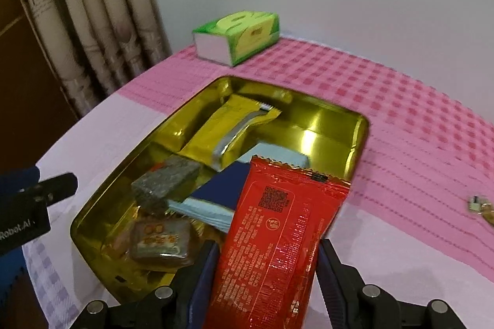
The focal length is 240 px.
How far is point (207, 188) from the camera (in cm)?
16.4
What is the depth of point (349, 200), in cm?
20.8
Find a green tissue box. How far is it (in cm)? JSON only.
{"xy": [234, 38], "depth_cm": 32.3}
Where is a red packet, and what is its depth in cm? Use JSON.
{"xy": [286, 206], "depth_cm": 12.4}
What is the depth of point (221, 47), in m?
0.342
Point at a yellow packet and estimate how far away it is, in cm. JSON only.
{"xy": [240, 112], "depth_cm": 25.2}
